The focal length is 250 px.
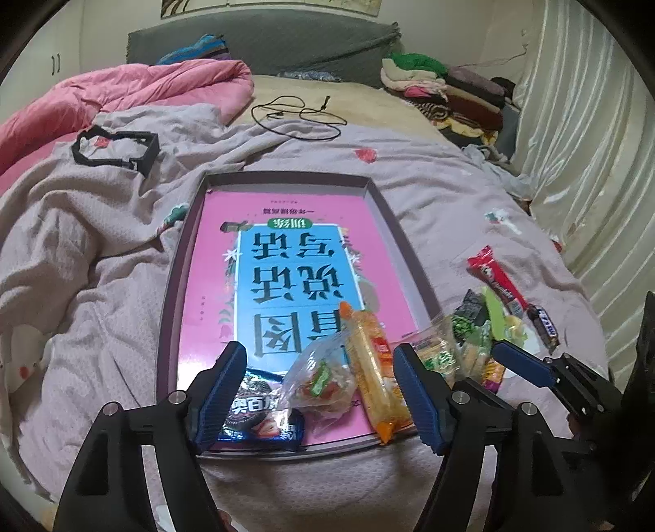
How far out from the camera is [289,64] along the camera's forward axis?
1328 mm

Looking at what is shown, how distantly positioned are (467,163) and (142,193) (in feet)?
2.465

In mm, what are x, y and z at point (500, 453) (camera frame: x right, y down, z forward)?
(63, 61, 56)

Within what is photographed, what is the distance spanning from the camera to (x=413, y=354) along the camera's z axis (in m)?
0.104

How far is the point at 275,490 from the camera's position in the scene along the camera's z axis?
0.122 metres

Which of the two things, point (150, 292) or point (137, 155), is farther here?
point (137, 155)

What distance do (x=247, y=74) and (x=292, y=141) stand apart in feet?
1.909

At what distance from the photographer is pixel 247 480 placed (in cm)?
12.3

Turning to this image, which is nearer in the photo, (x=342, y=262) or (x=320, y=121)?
(x=342, y=262)

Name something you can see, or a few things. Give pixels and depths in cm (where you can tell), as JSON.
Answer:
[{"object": "tray", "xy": [181, 261], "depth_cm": 20.6}, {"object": "long orange wafer pack", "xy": [368, 368], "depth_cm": 15.4}, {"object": "black cord", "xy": [299, 117]}, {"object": "blue cookie packet", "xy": [262, 421], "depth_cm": 13.4}, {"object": "pink quilt", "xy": [123, 93]}, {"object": "grey headboard", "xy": [266, 41]}]

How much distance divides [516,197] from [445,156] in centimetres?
91.0

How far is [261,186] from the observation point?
0.305 meters

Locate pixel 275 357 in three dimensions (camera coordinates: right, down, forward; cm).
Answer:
(-3.6, 6.0, 18.7)

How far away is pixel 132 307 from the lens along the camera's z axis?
18.6 centimetres

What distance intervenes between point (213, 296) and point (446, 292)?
23.9 cm

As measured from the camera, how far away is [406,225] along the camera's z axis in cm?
32.2

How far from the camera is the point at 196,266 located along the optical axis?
0.224 meters

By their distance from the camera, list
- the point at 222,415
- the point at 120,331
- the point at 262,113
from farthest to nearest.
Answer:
the point at 262,113 → the point at 120,331 → the point at 222,415
